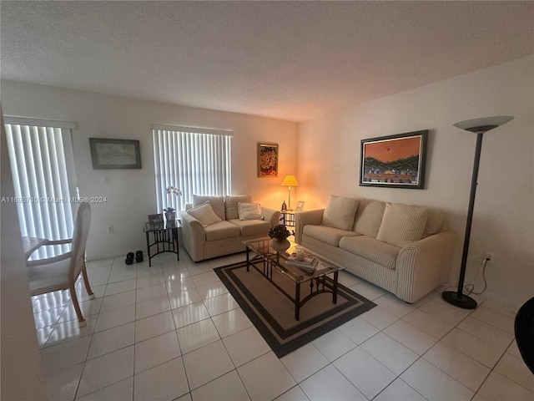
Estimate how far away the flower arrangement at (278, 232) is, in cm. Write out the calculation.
Edge pixels: (270, 237), (285, 225)
Actual size: about 21.7 cm
Size in the image = sqrt((285 - 270)^2 + (237 - 225)^2) = 19 px
Focal length: about 210 px
Depth = focal length * actual size / size in the image = 210 * 21.7 / 19 = 239.8 cm
